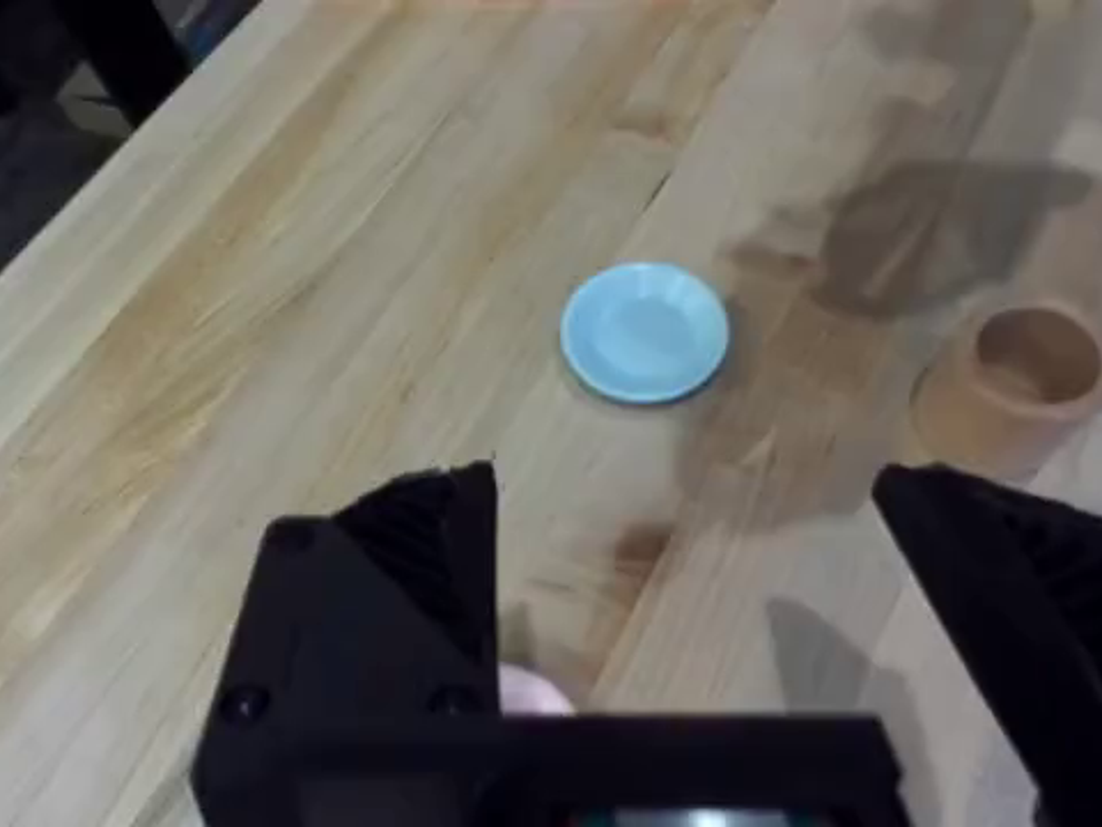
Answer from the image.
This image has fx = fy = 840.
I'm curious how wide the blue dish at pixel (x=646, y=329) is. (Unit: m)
0.079m
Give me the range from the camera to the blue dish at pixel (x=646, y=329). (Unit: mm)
410mm
